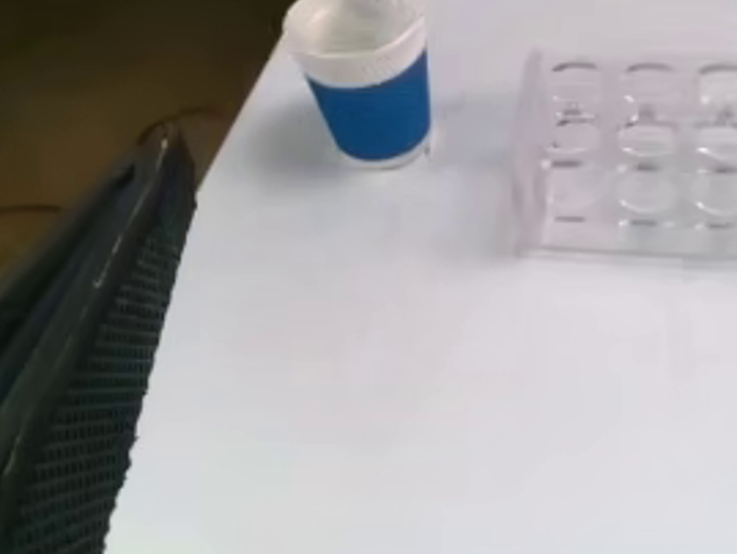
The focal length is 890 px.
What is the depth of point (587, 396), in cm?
40.1
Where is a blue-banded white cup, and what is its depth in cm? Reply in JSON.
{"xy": [357, 23], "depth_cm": 48.3}
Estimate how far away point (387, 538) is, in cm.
36.8
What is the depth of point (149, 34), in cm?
207.6
